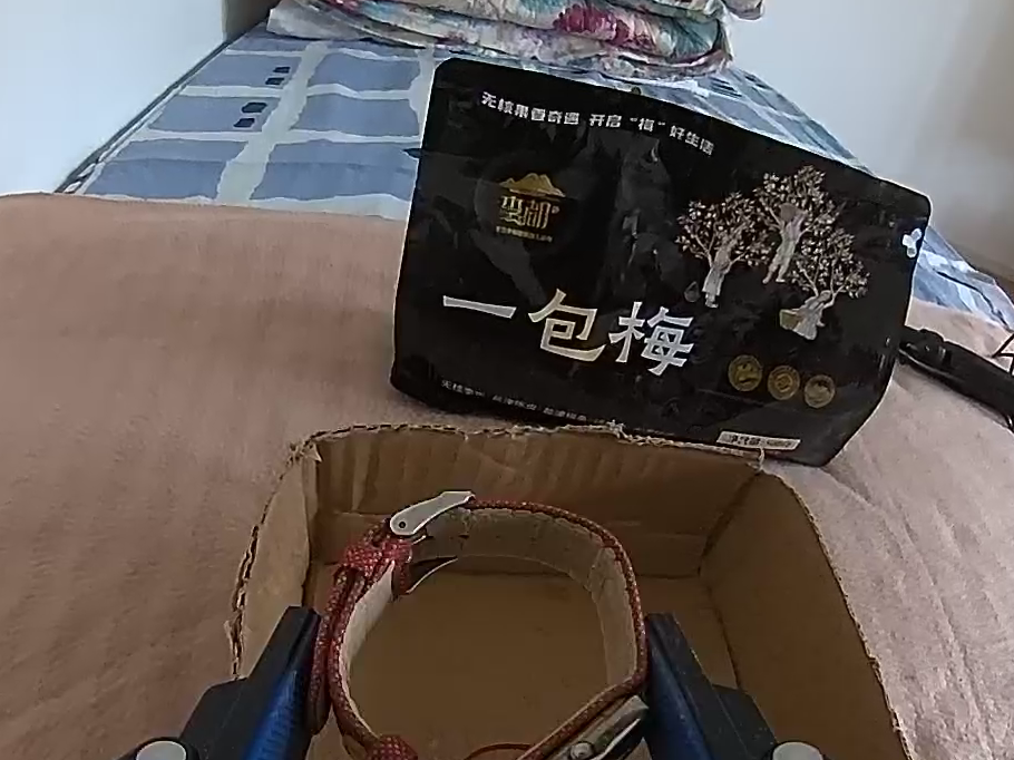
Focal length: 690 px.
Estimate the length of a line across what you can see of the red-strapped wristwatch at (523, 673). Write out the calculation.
Physical span ≈ 5.3 cm
Edge pixels: (317, 635), (640, 696)
Span in pixels = √((640 - 317)² + (696 - 635)²) = 329 px
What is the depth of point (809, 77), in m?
1.330
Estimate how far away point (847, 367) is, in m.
0.291
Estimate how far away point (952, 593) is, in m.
0.284
